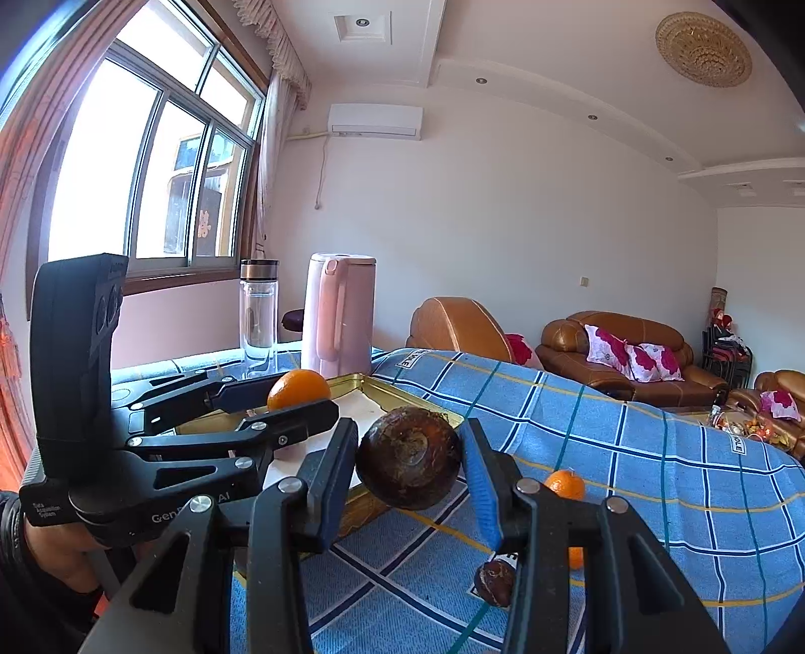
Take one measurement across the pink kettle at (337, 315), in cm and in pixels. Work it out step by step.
Physical size: about 12.5 cm
Edge pixels: (304, 314), (373, 318)
Size in the image = sqrt((373 - 304)^2 + (318 - 314)^2) = 69 px
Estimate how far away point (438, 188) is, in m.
2.37
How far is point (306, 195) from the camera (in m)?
2.33
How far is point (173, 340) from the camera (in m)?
1.29
